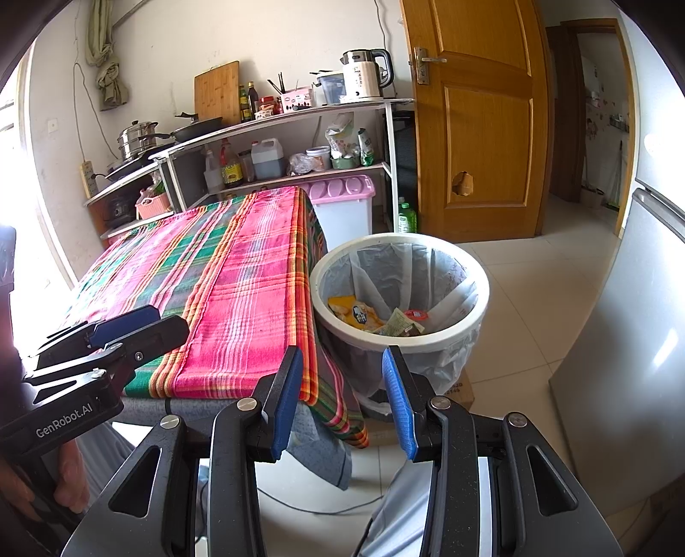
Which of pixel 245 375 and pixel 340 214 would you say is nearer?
pixel 245 375

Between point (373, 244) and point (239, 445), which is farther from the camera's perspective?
point (373, 244)

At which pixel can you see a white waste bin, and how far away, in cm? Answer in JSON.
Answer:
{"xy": [482, 274], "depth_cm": 32.2}

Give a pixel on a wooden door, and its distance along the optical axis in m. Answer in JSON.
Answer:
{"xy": [479, 128], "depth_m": 0.917}

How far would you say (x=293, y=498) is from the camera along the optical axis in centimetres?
47.1

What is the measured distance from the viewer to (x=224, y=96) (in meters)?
1.055

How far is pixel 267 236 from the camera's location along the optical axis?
397mm

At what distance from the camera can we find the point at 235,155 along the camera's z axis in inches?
48.10

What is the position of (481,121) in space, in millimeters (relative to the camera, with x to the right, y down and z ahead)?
(641, -762, 894)

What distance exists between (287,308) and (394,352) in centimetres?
15.7

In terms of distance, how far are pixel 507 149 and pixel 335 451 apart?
138.3 centimetres

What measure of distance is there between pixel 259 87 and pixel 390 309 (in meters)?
1.401

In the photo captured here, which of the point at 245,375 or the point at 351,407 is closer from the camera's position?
the point at 245,375

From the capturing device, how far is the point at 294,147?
1311 mm

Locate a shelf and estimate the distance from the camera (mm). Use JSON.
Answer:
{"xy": [391, 143], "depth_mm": 923}

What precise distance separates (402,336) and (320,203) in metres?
0.875

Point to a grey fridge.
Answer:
[633, 342]

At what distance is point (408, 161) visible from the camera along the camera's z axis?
111.4cm

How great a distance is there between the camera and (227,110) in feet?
3.597

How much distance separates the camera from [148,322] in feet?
0.505

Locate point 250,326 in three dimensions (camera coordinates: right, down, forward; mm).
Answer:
(-85, 36, 238)

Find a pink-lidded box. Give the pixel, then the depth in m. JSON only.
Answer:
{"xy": [342, 201], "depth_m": 1.102}
